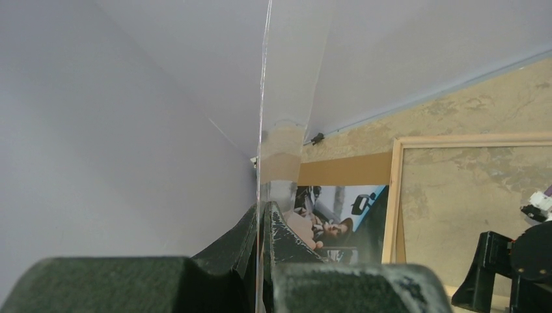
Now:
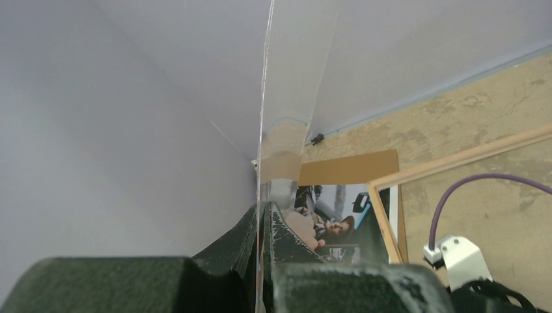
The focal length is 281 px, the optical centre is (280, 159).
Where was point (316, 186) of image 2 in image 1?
[315, 187]
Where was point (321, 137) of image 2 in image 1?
[321, 136]
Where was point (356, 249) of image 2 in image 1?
[354, 252]
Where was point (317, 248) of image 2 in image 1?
[316, 249]
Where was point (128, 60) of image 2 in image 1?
[125, 58]
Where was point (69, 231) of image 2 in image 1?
[63, 235]
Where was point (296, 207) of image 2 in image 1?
[295, 208]
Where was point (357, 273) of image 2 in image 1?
on the gripper
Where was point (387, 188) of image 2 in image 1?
[386, 191]
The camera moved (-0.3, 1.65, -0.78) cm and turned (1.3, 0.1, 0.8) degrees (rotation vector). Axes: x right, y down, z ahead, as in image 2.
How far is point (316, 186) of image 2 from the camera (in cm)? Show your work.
Same point in image 1: (315, 187)
Lens distortion: small
With the camera's turn undone = (315, 187) rotated by (-1.3, -0.1, -0.8) degrees = (315, 193)
Parallax in y = 193 - 186 = 7 px, too small to triangulate
Estimated depth ~ 74.0 cm
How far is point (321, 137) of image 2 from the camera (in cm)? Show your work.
Same point in image 1: (321, 136)
Lens distortion: small
With the camera's turn undone = (321, 136) rotated by (-1.3, -0.1, -0.8) degrees = (320, 142)
Parallax in y = 142 - 137 = 5 px, too small to triangulate
Estimated depth ~ 83.6 cm
